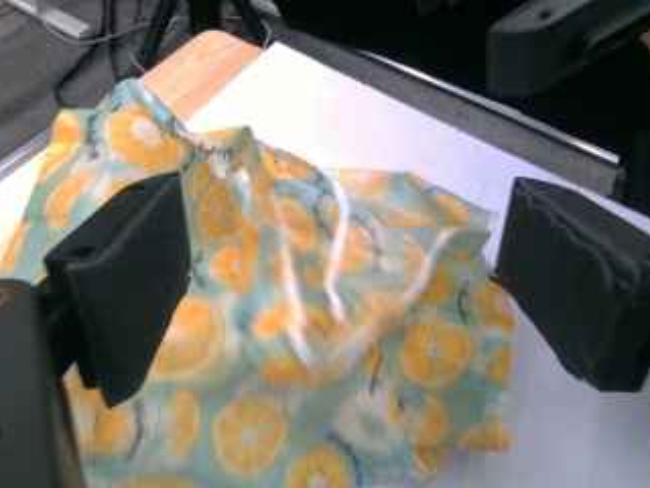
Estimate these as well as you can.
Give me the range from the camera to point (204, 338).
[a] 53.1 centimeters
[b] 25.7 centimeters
[b]
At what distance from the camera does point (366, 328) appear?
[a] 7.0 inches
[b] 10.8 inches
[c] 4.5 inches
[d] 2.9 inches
[b]
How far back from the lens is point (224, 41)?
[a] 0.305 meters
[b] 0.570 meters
[b]
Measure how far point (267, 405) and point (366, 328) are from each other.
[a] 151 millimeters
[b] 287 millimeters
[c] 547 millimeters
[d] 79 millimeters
[d]
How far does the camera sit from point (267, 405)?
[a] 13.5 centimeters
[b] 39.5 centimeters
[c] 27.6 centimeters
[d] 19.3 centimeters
[c]
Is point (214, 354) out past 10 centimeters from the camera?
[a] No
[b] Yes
[b]
